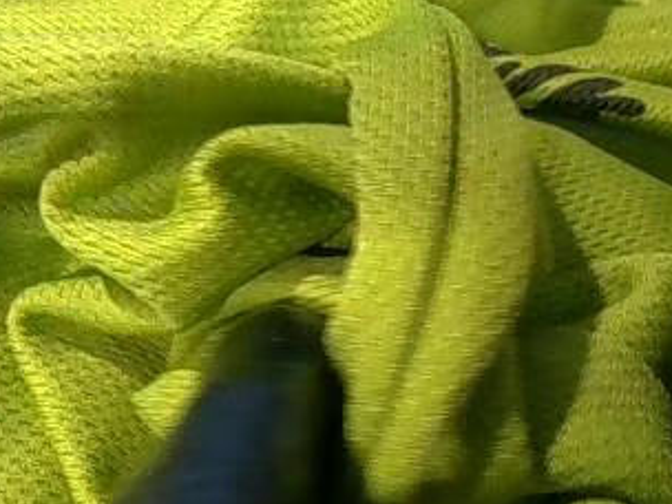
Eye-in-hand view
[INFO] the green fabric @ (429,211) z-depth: 3.2 inches
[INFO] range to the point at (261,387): 3.0 inches
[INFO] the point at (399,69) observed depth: 3.5 inches
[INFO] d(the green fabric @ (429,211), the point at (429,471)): 0.9 inches
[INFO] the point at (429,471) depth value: 3.1 inches
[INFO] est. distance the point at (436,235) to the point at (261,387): 0.8 inches
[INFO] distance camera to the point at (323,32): 3.9 inches
